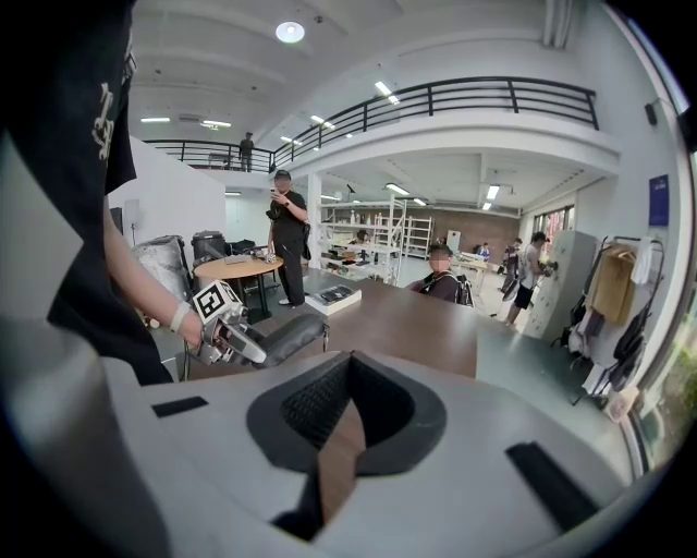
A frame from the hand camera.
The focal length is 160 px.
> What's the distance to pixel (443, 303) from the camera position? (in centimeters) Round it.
91
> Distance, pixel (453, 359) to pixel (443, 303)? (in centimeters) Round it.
48
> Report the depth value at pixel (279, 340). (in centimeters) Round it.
27
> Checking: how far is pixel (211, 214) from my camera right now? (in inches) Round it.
105
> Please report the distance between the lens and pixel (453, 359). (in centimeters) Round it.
49
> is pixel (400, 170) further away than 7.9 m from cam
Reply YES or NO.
NO.
